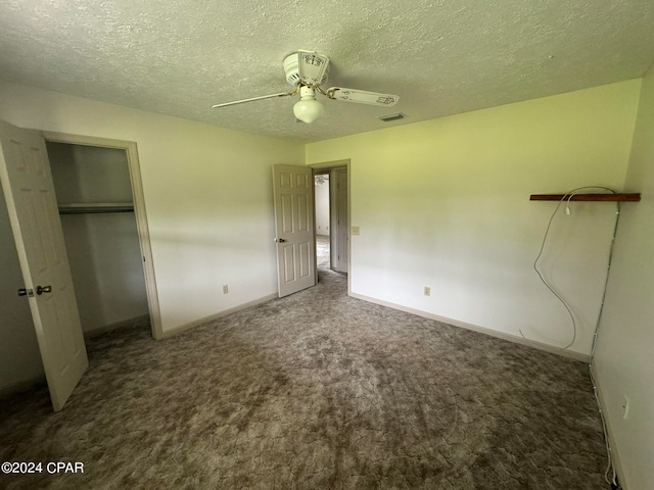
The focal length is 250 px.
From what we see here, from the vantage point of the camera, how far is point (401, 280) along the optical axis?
3457 millimetres

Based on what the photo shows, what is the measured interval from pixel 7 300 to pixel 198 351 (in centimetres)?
152

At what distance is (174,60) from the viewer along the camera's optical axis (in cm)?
162

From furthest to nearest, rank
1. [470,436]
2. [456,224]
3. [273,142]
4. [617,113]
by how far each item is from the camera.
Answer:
[273,142] → [456,224] → [617,113] → [470,436]

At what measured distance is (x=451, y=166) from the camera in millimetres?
2859

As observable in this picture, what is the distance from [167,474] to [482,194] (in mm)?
3398

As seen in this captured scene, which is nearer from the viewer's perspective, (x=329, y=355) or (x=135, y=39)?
(x=135, y=39)

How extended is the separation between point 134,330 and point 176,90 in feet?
8.86

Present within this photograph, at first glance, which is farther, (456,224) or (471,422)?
(456,224)

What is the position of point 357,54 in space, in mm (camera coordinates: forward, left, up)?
(1576, -187, 1182)

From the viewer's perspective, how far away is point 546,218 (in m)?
2.38

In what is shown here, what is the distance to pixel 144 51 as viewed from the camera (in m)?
1.51

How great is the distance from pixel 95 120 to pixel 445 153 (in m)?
3.46

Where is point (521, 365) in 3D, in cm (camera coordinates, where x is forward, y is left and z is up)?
(231, -177, -110)

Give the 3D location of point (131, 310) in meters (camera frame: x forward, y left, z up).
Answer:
(3.22, 2.48, -0.84)

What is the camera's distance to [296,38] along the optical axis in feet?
4.62

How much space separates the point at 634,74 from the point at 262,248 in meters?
3.97

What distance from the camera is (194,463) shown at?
1499 mm

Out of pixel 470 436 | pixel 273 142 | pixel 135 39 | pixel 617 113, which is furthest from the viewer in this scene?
pixel 273 142

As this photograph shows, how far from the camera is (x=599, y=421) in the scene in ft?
5.70

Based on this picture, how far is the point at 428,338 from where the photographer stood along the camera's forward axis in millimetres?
2789

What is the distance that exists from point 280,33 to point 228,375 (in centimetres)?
254

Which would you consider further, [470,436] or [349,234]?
[349,234]
